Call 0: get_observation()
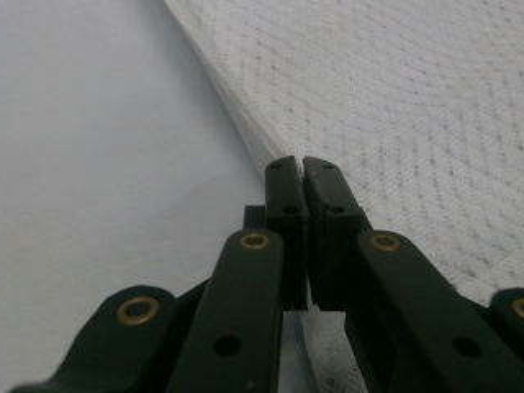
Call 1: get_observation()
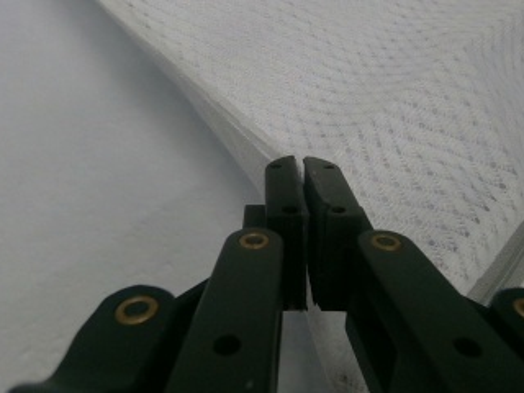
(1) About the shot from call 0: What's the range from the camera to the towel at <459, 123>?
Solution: Roughly 12.7 cm.
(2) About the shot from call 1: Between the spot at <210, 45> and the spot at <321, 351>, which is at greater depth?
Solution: The spot at <210, 45> is further away.
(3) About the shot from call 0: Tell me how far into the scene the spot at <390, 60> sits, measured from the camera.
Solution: That's 14.0 cm.
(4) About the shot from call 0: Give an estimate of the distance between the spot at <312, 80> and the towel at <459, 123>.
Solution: Roughly 5.6 cm.
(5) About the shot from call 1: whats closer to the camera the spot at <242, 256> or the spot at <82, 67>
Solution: The spot at <242, 256> is nearer the lens.
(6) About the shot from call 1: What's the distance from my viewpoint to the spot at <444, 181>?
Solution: I'd estimate 13.3 cm.
